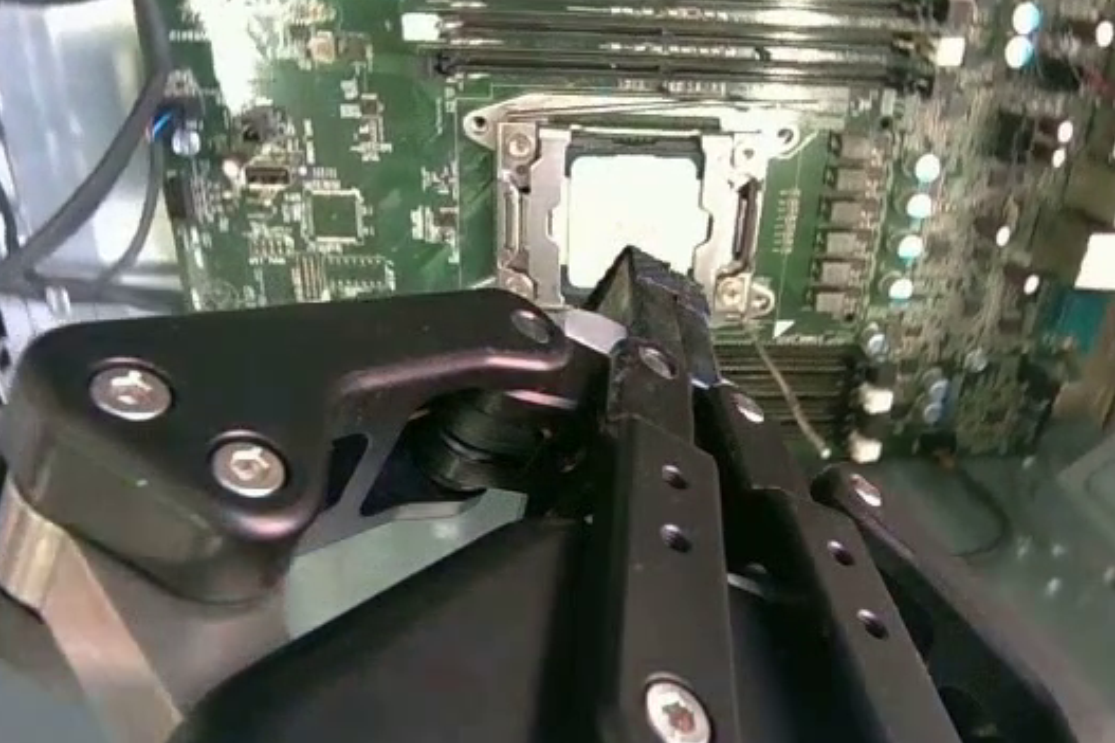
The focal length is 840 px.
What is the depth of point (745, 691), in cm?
8.0
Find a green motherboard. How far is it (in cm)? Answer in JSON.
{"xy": [790, 68], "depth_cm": 25.3}
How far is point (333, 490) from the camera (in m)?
0.097
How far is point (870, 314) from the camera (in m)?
0.293
